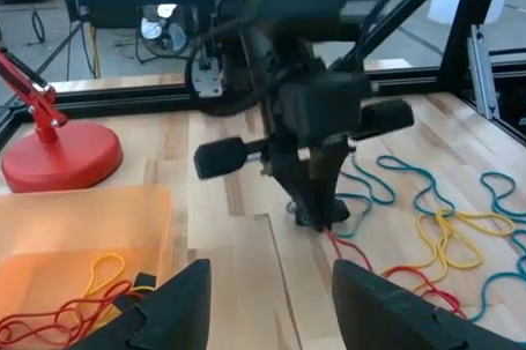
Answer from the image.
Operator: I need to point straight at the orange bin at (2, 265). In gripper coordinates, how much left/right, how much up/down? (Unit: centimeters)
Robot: You'd move 23.8 centimeters left and 11.6 centimeters down.
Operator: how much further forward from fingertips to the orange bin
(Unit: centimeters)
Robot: Around 22.0 centimeters forward.
